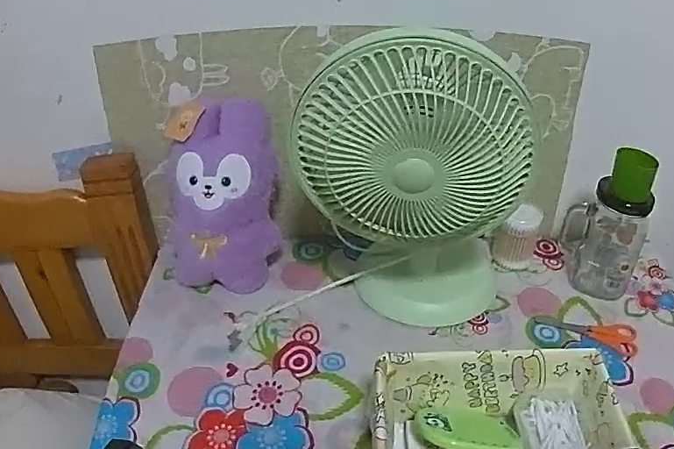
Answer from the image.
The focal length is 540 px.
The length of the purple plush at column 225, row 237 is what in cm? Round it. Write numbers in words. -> twenty-three centimetres
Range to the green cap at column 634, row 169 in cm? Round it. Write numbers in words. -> fifty-four centimetres
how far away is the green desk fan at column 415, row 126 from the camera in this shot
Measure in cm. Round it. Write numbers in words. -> forty-one centimetres
